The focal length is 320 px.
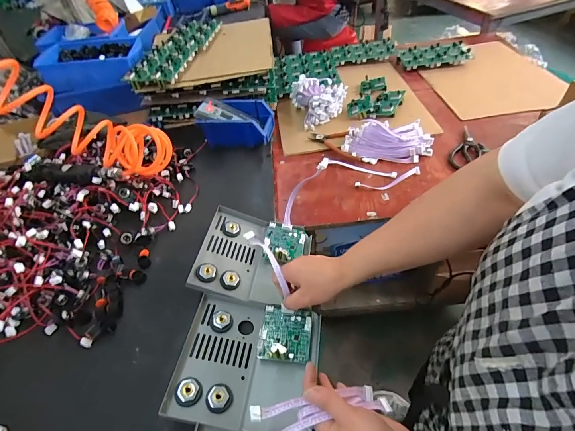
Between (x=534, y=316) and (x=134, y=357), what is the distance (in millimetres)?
458

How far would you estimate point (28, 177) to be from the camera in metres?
0.651

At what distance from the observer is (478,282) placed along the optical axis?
0.256 metres

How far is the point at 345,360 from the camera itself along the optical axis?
1.149 meters

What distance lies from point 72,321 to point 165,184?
0.299 m

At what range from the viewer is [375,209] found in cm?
62.5

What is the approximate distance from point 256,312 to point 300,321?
0.071 metres

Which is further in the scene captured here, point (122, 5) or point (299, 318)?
point (122, 5)

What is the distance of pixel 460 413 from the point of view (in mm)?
236

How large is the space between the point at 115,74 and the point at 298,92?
0.495 metres

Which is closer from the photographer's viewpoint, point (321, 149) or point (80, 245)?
point (80, 245)

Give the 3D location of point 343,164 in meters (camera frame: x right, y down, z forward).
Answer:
(0.125, -0.115, 0.722)

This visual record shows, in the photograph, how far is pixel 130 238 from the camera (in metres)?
0.576

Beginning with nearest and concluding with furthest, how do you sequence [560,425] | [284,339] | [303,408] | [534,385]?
1. [560,425]
2. [534,385]
3. [303,408]
4. [284,339]

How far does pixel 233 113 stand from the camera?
0.758 meters

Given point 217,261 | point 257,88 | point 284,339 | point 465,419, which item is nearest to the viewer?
point 465,419

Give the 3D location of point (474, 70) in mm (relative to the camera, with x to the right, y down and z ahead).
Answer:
(557, -432, 955)

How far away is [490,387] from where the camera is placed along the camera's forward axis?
0.710 feet

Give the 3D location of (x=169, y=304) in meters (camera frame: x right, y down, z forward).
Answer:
(-0.194, 0.147, 0.526)

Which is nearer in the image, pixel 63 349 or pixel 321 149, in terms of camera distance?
pixel 63 349

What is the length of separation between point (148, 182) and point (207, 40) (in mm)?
522

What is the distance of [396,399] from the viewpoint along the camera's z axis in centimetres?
101.0

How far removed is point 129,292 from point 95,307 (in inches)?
1.94
